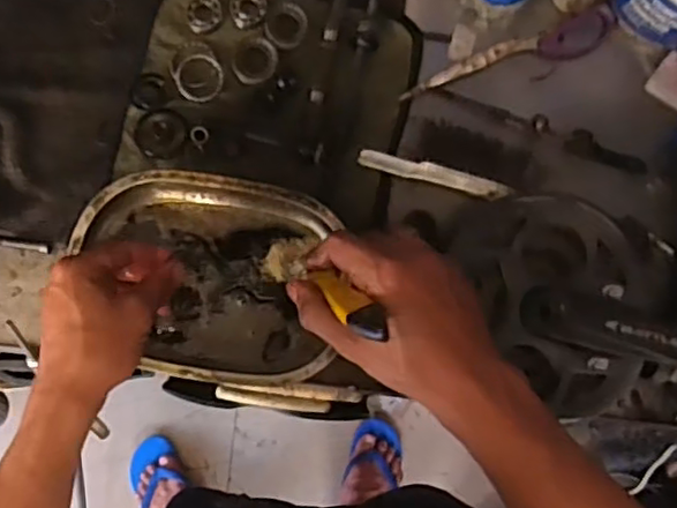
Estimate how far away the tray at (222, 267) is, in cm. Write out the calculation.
Edges: (74, 227), (342, 227)
Physical span ≈ 21.0 cm
Span in the image = 342 − 74 = 268 px
Focal length ≈ 720 px
Distance = focal length × physical span / span in the image = 720 × 21.0 / 268 = 56.4 cm
